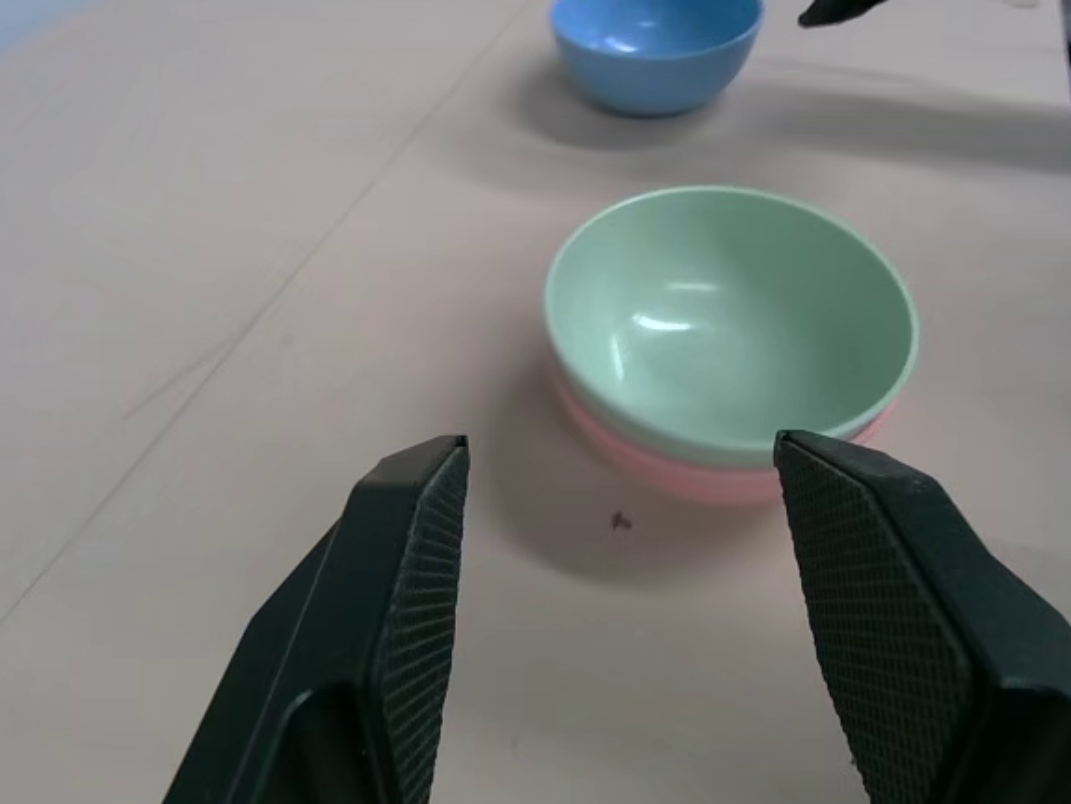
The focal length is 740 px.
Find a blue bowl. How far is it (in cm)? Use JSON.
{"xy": [657, 34], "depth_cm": 49.8}
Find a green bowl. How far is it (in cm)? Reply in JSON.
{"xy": [729, 324], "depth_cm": 33.0}
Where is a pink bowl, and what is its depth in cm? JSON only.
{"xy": [687, 473], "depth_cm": 24.7}
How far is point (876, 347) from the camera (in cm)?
27.3
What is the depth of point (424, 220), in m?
0.406
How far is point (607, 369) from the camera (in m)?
0.312
